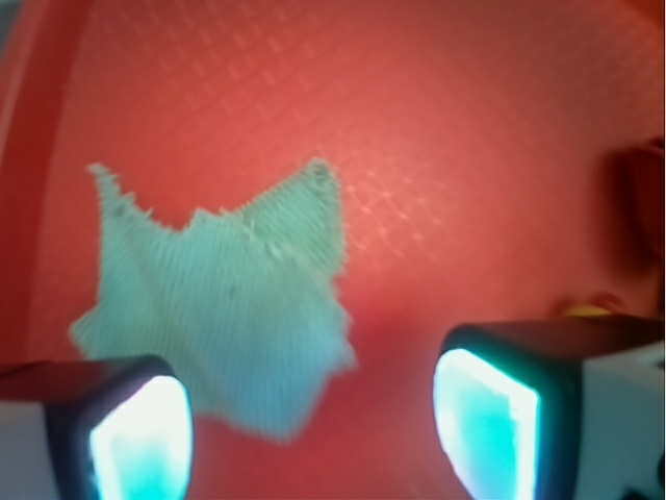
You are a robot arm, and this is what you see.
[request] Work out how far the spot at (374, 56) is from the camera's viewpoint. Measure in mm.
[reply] 108 mm
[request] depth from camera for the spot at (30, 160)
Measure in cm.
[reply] 9.6 cm
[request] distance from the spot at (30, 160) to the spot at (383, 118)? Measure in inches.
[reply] 4.3 in
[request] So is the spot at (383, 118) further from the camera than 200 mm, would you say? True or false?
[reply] false
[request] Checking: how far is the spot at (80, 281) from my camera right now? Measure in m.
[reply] 0.099 m
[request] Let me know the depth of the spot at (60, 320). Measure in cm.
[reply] 9.8 cm
